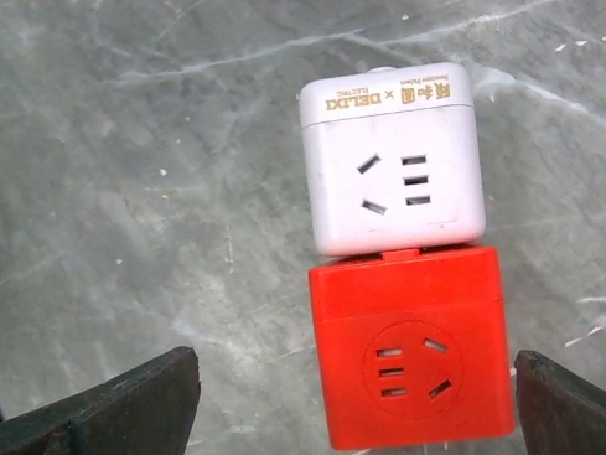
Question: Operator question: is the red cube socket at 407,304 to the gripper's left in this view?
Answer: no

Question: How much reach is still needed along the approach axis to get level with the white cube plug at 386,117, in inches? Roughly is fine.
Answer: 3

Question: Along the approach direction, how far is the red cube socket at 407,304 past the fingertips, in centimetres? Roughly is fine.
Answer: 2

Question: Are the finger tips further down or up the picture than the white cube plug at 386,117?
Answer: down

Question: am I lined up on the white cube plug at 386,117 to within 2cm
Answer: no

